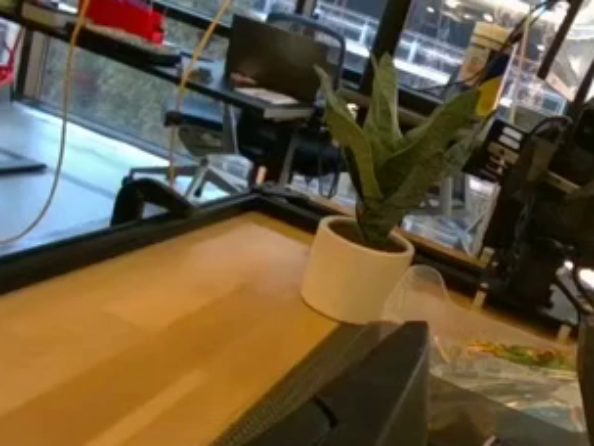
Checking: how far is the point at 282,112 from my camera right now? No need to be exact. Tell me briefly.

Estimated at 220 centimetres.

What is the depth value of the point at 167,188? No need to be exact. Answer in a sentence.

It's 71 centimetres away.

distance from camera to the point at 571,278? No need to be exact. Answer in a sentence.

Its depth is about 76 centimetres.

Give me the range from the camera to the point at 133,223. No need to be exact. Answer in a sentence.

The depth is 65 centimetres.

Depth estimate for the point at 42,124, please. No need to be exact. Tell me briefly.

Depth: 407 centimetres.

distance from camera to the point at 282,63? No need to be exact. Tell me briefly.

About 246 centimetres from the camera.

